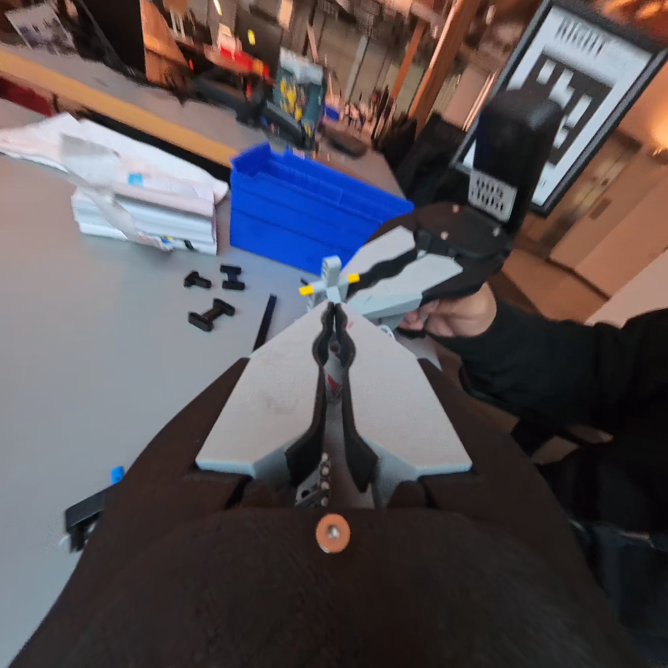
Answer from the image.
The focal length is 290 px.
Depth estimate for the point at (153,32), please. Measure in cm.

About 225.9 centimeters

Depth estimate for the blue bin located at (308,207), please. Measure in cm.

About 34.5 centimeters

Depth estimate for the lego model located at (332,285), please. Measure in cm.

About 17.5 centimeters

Depth estimate for the point at (391,643), please. Measure in cm.

About 3.9 centimeters

